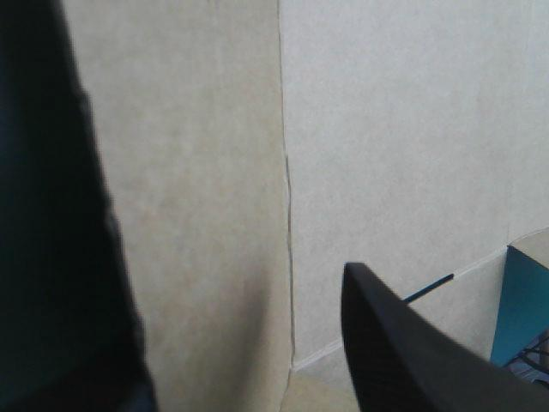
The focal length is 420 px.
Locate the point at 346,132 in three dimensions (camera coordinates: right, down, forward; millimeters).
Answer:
(34, -24, 191)

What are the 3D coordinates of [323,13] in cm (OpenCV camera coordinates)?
(2.1, -6.8, 16.8)

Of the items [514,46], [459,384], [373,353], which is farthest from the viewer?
[514,46]

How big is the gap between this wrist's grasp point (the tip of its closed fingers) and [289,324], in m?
0.069

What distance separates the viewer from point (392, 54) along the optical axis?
0.196 meters

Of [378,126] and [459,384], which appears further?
[378,126]

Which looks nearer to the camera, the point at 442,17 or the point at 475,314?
the point at 442,17

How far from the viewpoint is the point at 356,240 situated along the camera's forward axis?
0.687 feet

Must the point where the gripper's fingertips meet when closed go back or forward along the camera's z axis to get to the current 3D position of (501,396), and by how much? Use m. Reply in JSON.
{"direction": "back", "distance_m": 0.060}

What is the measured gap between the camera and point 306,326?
19.9 cm

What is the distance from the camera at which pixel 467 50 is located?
226 millimetres

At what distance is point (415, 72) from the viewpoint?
0.681 feet

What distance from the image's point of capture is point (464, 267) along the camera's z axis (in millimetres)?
272

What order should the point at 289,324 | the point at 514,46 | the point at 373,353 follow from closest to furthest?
the point at 373,353
the point at 289,324
the point at 514,46

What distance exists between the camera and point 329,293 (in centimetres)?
20.5

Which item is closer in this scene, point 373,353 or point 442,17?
point 373,353

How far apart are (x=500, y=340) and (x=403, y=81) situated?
22.3 centimetres

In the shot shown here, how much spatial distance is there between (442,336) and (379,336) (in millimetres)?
12

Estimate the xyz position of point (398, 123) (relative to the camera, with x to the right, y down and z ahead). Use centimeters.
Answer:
(6.3, -3.1, 21.1)

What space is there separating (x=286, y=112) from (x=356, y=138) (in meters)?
0.045

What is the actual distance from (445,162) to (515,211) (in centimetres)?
9.6

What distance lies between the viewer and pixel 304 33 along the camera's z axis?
0.165m

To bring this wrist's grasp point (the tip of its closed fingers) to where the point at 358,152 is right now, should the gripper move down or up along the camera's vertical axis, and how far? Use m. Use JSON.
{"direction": "up", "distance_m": 0.047}

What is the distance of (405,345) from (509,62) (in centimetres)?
23.3

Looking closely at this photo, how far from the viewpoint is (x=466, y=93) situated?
23.5 cm

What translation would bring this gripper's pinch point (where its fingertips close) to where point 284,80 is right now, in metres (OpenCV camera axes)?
(0.004, -0.072, 0.043)

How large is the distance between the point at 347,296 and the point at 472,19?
0.601 feet
